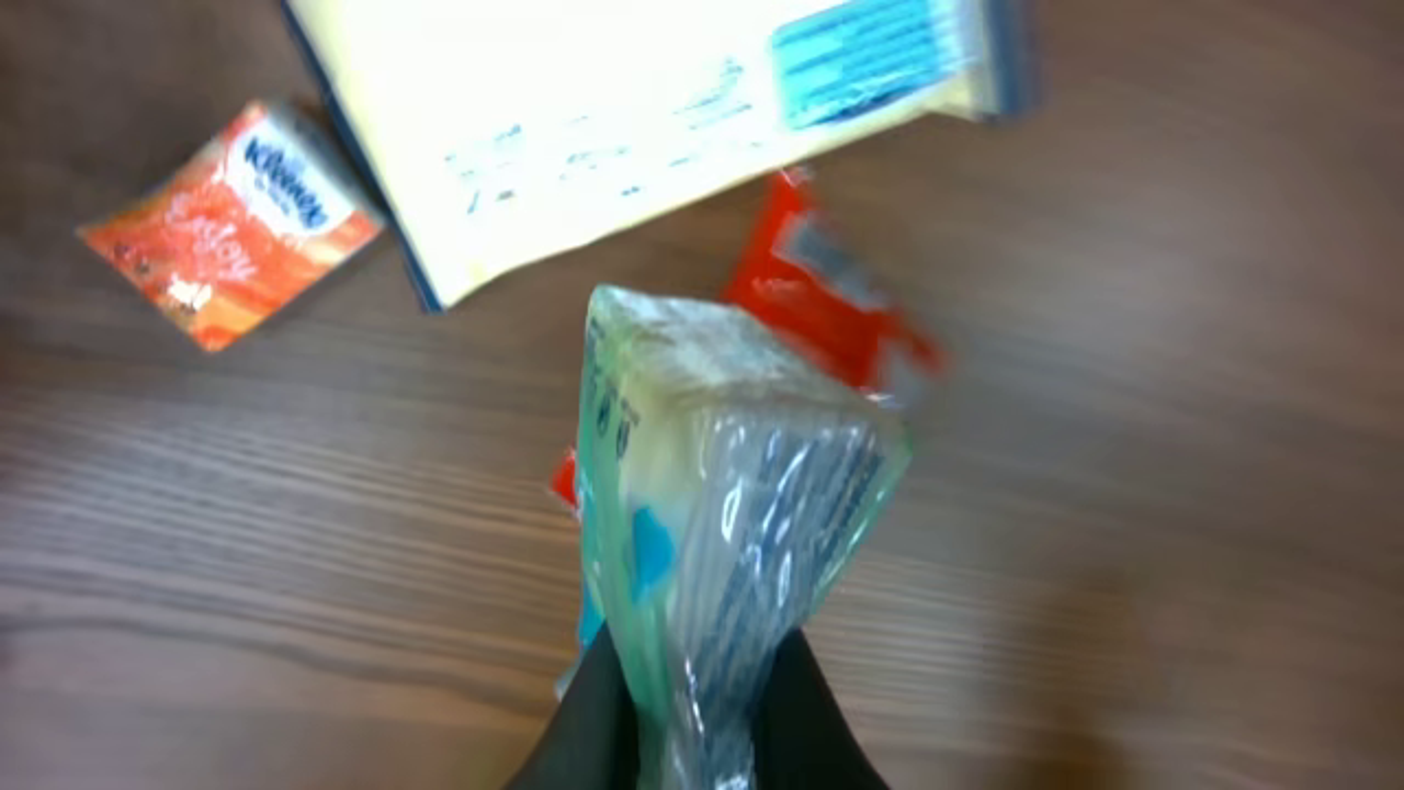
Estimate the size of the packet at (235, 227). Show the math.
Physical size ≈ 7.8 cm
Edge pixels: (145, 294), (334, 155)
Size in the image = √((334 − 145)² + (294 − 155)²) = 235 px
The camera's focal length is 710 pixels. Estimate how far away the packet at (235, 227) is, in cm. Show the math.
Distance = focal length × physical size ÷ size in the image = 710 × 7.8 ÷ 235 = 23.6 cm
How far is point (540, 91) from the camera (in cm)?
23.4
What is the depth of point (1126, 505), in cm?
37.7
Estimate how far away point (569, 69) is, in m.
0.231
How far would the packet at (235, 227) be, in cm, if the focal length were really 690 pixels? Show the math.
Distance = focal length × physical size ÷ size in the image = 690 × 7.8 ÷ 235 = 22.9 cm
